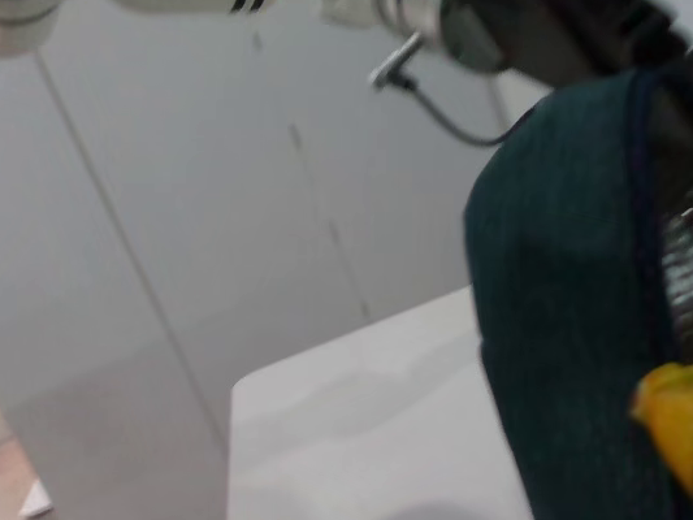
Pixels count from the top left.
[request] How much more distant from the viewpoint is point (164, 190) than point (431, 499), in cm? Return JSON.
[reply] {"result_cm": 97}
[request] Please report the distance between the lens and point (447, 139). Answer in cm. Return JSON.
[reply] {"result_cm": 135}
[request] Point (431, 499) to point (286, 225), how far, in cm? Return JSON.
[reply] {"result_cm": 101}
